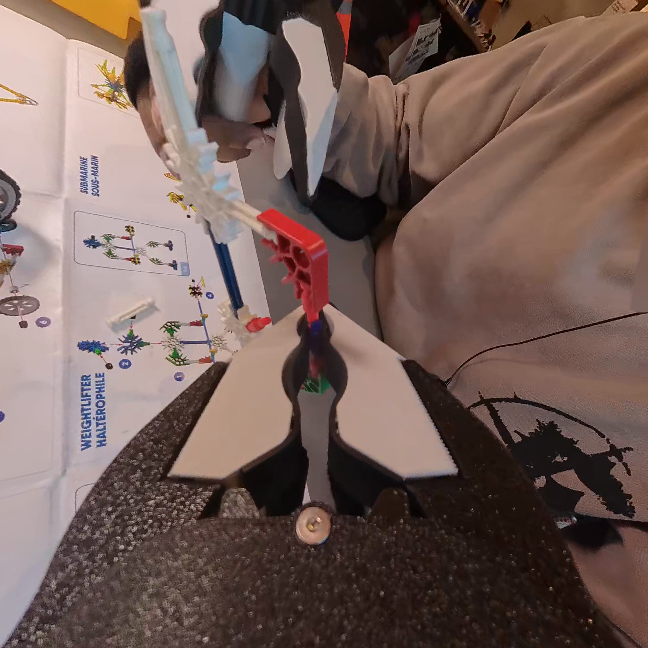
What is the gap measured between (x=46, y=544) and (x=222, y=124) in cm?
25.5

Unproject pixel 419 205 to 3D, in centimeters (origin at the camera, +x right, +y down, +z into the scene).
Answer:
(11.2, -13.7, 35.8)

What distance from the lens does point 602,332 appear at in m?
0.225

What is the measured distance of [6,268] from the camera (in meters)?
0.181

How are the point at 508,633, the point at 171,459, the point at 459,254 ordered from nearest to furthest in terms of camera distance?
the point at 508,633
the point at 171,459
the point at 459,254

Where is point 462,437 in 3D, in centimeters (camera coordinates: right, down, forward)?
(3.4, 2.8, 7.2)

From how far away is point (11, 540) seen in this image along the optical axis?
0.443ft

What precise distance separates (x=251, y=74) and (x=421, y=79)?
0.921 feet

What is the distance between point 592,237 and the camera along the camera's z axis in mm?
234

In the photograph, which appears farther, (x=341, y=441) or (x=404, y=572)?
(x=341, y=441)

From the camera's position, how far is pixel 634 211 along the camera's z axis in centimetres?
22.3

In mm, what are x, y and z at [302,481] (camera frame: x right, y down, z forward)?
(-17, 122, 225)

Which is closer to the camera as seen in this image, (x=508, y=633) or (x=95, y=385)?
(x=508, y=633)

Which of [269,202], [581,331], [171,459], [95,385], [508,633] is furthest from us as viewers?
[269,202]

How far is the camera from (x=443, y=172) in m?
0.365

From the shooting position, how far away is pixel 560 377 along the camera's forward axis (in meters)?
0.239

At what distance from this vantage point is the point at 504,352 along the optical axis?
0.268m

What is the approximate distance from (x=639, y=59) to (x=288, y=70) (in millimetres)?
284

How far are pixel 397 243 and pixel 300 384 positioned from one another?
30.5 centimetres

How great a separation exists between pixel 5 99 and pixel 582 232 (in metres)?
0.444

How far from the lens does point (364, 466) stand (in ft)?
0.218

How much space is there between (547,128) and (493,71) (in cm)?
10.0

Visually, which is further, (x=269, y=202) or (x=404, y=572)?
(x=269, y=202)
